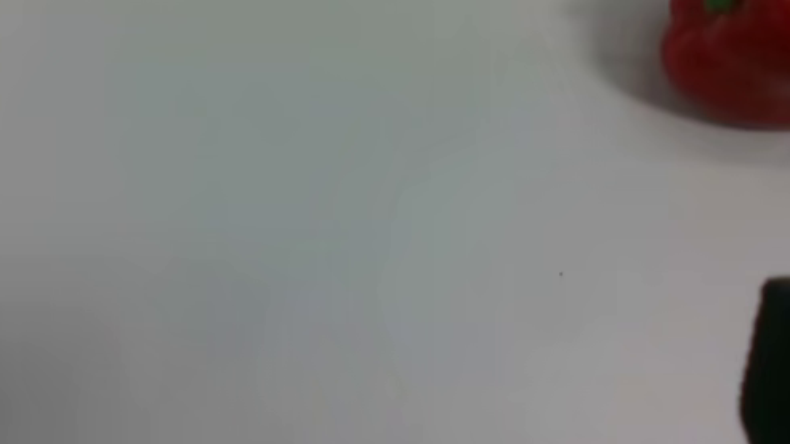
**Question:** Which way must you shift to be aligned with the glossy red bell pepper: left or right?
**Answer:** Right.

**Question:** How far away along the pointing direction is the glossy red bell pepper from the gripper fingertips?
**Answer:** 18.9 cm.

